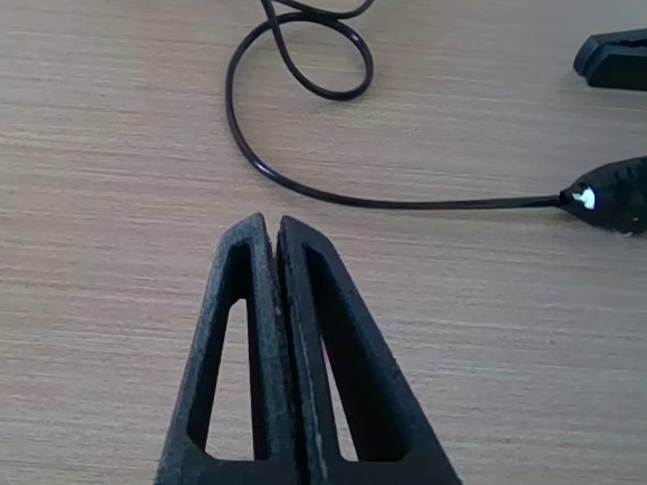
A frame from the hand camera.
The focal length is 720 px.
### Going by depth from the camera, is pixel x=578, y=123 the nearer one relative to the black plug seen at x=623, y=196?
no

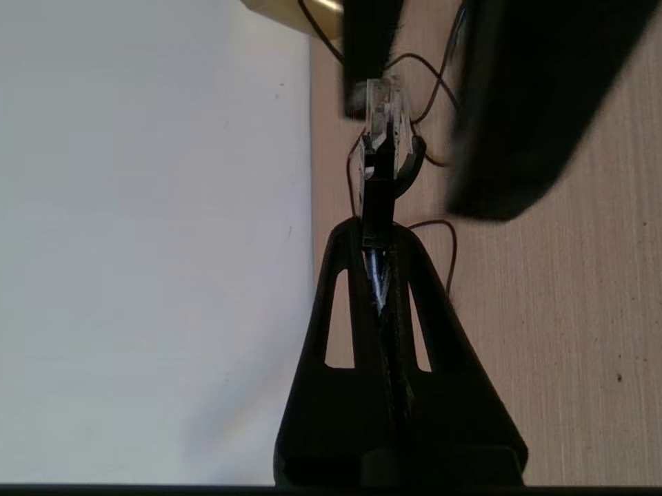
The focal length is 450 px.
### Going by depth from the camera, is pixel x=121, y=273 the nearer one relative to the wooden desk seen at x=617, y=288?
no

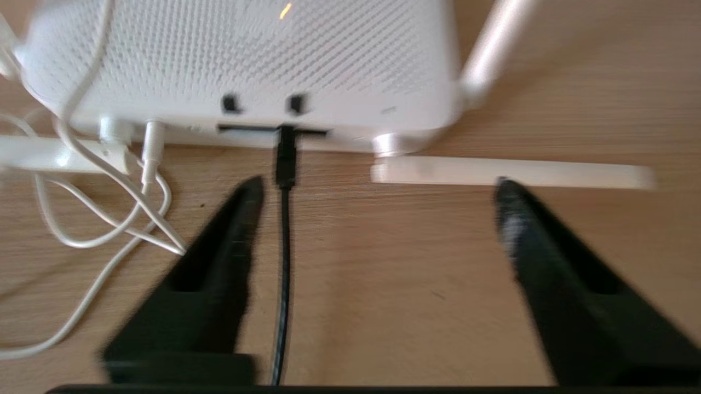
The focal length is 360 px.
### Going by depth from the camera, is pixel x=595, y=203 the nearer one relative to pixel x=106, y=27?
no

